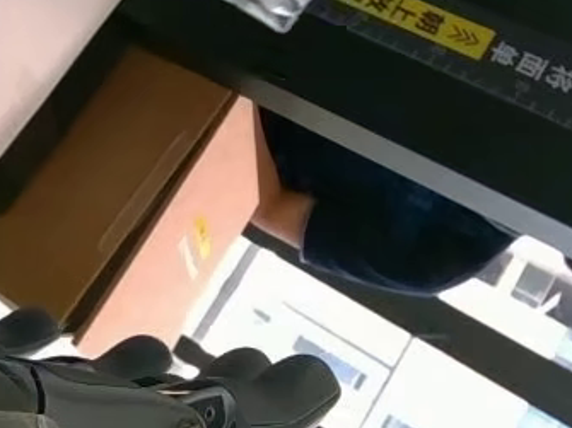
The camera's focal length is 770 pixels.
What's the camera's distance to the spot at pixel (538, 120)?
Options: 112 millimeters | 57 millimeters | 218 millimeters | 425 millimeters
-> 425 millimeters
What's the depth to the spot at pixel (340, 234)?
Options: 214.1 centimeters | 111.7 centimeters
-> 111.7 centimeters
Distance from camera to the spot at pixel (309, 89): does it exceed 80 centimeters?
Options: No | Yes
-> No
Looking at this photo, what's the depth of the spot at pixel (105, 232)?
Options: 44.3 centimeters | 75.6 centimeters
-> 44.3 centimeters
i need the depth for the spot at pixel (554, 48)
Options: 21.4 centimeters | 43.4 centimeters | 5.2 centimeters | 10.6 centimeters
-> 43.4 centimeters
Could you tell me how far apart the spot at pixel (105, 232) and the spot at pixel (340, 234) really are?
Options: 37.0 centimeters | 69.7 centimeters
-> 69.7 centimeters
